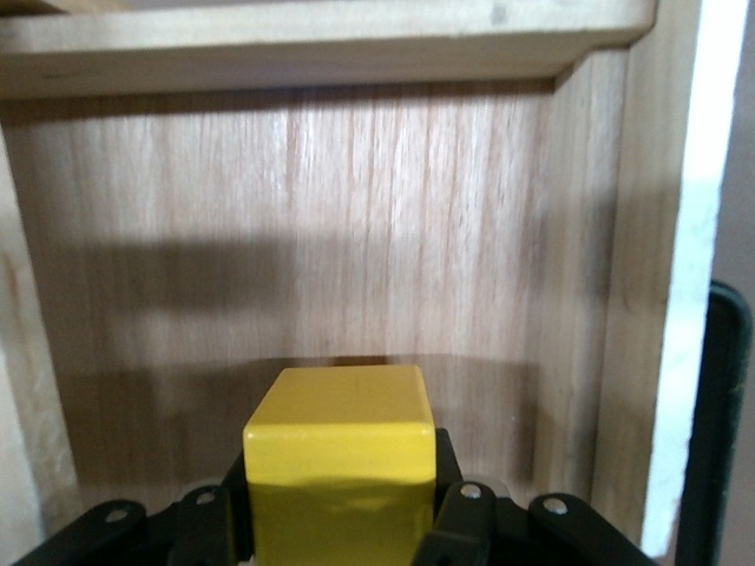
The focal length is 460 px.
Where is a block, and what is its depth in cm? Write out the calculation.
Pixel: (341, 461)
Edges: (244, 465), (437, 465)
Size in the image = 437 − 244 = 193 px
True size ≈ 4.9 cm
Distance from the camera = focal length × true size ÷ size in the image = 460 × 4.9 ÷ 193 = 11.7 cm
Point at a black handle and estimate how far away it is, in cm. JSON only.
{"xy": [720, 436], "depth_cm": 14.7}
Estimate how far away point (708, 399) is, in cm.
14.5
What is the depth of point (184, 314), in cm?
17.9
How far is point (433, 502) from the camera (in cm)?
11.6
